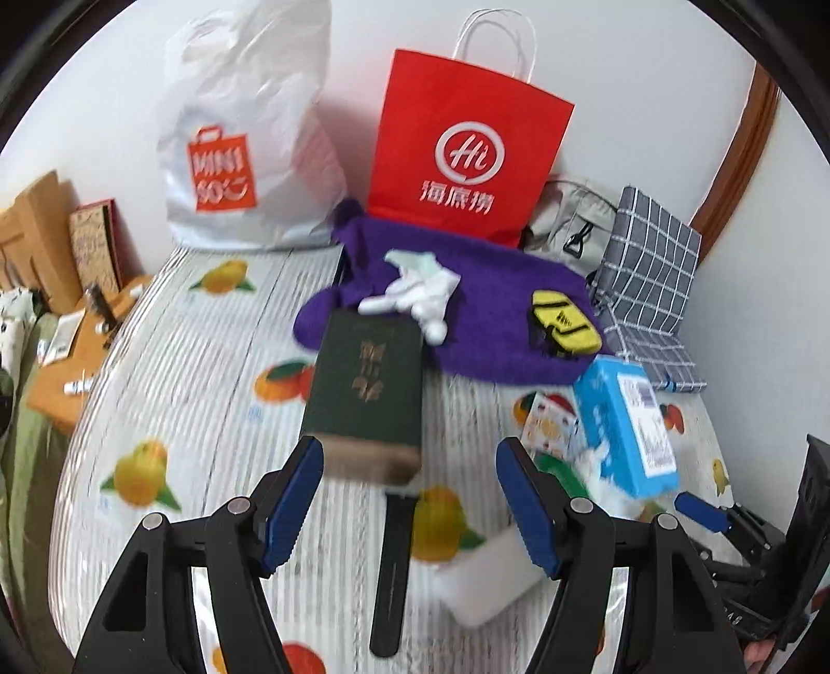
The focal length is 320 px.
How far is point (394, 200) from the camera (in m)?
0.384
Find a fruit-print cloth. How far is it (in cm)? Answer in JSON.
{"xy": [188, 359], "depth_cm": 25.7}
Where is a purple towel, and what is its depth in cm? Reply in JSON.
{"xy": [491, 361], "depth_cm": 29.5}
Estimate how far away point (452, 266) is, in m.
0.418
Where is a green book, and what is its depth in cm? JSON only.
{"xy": [364, 401], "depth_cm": 20.6}
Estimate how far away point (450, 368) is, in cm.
30.0
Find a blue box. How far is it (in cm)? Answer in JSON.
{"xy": [615, 394], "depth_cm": 27.0}
